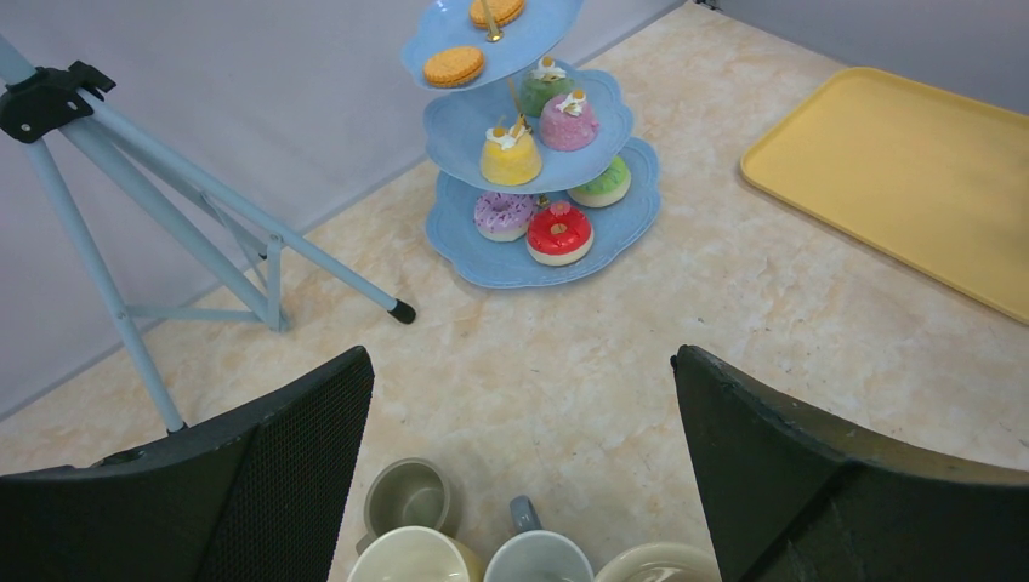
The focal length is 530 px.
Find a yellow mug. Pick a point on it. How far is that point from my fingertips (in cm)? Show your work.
Where the fingertips would meet: pixel (523, 359), depth: about 14.9 cm
Yellow mug: pixel (413, 558), depth: about 32.3 cm
Forward = object depth - fingertip depth = 32.3 - 14.9 = 17.4 cm
Right of the fingertips: about -6.8 cm
Down from the fingertips: about 14.6 cm
Total distance = sqrt(forward^2 + right^2 + down^2) = sqrt(17.4^2 + (-6.8)^2 + 14.6^2) = 23.7 cm
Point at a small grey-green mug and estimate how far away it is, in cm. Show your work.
Pixel: (410, 497)
Edge pixels: (363, 511), (446, 487)
Size in pixels = sqrt((446 - 363)^2 + (511 - 487)^2) = 86 px
Physical size: about 6.5 cm
Distance = focal length * physical size / size in pixels = 530 * 6.5 / 86 = 40.1 cm
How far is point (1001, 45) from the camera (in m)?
0.538
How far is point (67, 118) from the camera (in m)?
0.354
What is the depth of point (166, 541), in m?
0.063
